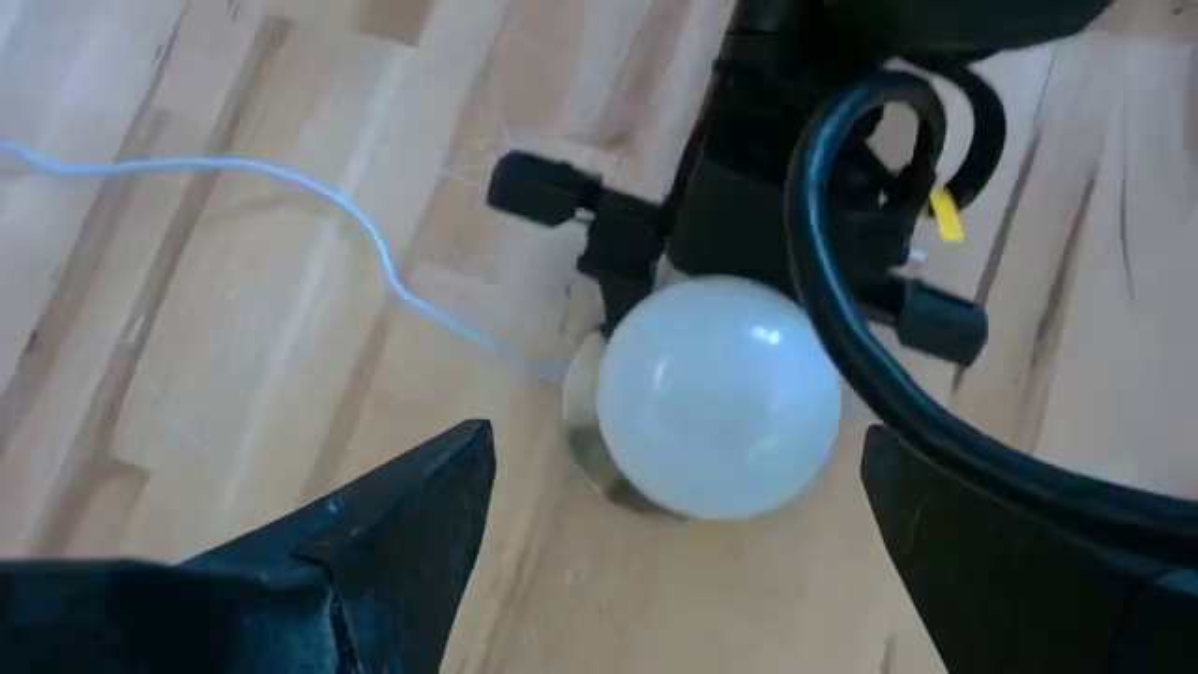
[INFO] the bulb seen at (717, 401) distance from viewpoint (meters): 0.149
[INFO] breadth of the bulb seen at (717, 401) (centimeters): 6.2
